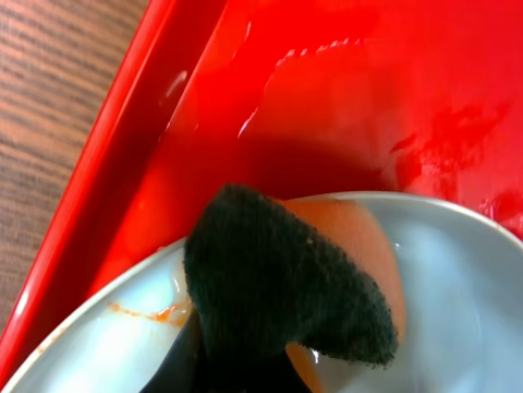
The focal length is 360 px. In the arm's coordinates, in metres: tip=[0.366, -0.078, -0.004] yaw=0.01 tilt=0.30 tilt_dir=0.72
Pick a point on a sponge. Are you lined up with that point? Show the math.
Sponge: pixel (280, 289)
Where the gripper would land: (221, 310)
Gap right in the image ≈ 0.005 m
Gap up in the image ≈ 0.022 m
Image right, in the arm's axes = (cos(yaw), sin(yaw)) = (cos(0.01), sin(0.01)) = (1.000, 0.010)
Image up, in the arm's axes = (-sin(yaw), cos(yaw)) = (-0.010, 1.000)
Move = gap right * image right + gap up * image up = 0.005 * (1.000, 0.010) + 0.022 * (-0.010, 1.000) = (0.005, 0.022) m
Target = tip + move = (0.366, -0.078) + (0.005, 0.022) = (0.371, -0.056) m
Length of the move = sqrt(0.005^2 + 0.022^2) = 0.023 m
Lined up (within 0.02 m)? 0.023 >= 0.02, so no
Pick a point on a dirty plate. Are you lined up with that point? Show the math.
Dirty plate: pixel (488, 340)
Where the gripper would land: (221, 310)
Gap right in the image ≈ 0.092 m
Gap up in the image ≈ -0.020 m
Image right, in the arm's axes = (cos(yaw), sin(yaw)) = (cos(0.01), sin(0.01)) = (1.000, 0.010)
Image up, in the arm's axes = (-sin(yaw), cos(yaw)) = (-0.010, 1.000)
Move = gap right * image right + gap up * image up = 0.092 * (1.000, 0.010) + (-0.020) * (-0.010, 1.000) = (0.092, -0.019) m
Target = tip + move = (0.366, -0.078) + (0.092, -0.019) = (0.458, -0.097) m
Length of the move = sqrt(0.092^2 + (-0.019)^2) = 0.094 m
Lined up (within 0.02 m)? 0.094 >= 0.02, so no
